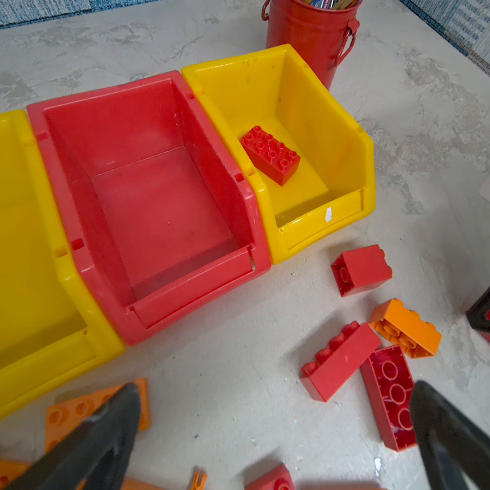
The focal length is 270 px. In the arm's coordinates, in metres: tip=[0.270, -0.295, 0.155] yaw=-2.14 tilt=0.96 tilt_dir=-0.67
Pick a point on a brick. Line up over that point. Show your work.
Brick: at (326, 373)
Spot straight below the gripper: (249, 394)
Error right in the picture ≈ 0.055 m
Error up in the picture ≈ 0.013 m
Picture right, in the arm's axes = (cos(yaw), sin(yaw)) = (cos(-2.14), sin(-2.14)) = (-0.539, -0.842)
Picture up, in the arm's axes = (-sin(yaw), cos(yaw)) = (0.842, -0.539)
Move = error right × picture right + error up × picture up = 0.055 × (-0.539, -0.842) + 0.013 × (0.842, -0.539) = (-0.019, -0.053) m
Target = tip + move = (0.270, -0.295) + (-0.019, -0.053) = (0.251, -0.348) m
Length of the move = √((-0.019)² + (-0.053)²) = 0.056 m
Lined up before moving (within 0.02 m)? 0.056 ≥ 0.02, so no
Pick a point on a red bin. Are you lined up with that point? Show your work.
Red bin: at (318, 31)
Spot straight below the gripper: (249, 394)
Error right in the picture ≈ 0.055 m
Error up in the picture ≈ 0.302 m
Picture right, in the arm's axes = (cos(yaw), sin(yaw)) = (cos(-2.14), sin(-2.14)) = (-0.539, -0.842)
Picture up, in the arm's axes = (-sin(yaw), cos(yaw)) = (0.842, -0.539)
Move = error right × picture right + error up × picture up = 0.055 × (-0.539, -0.842) + 0.302 × (0.842, -0.539) = (0.225, -0.209) m
Target = tip + move = (0.270, -0.295) + (0.225, -0.209) = (0.495, -0.504) m
Length of the move = √(0.225² + (-0.209)²) = 0.307 m
Lined up (within 0.02 m)? 0.307 ≥ 0.02, so no
